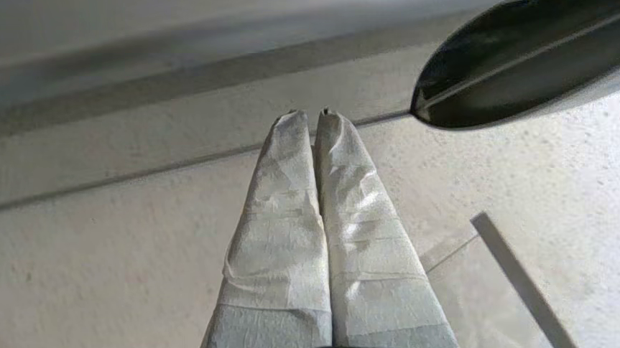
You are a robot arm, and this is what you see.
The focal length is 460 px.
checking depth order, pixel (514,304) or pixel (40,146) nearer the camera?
Pixel (40,146).
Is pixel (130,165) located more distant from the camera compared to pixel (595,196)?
No.
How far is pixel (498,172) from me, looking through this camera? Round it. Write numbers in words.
Forty centimetres.
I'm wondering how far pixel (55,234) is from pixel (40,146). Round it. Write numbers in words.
Seven centimetres.
